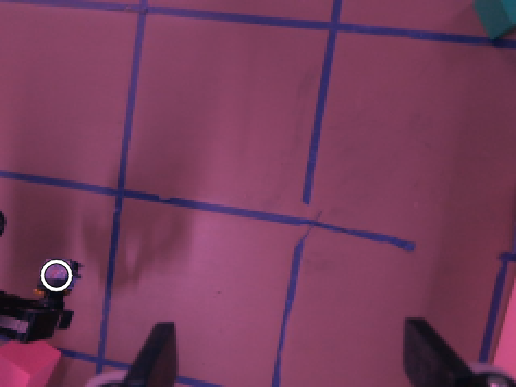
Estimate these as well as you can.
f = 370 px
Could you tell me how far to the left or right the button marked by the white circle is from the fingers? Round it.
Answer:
9 in to the left
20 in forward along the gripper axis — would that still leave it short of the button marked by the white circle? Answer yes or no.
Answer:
no
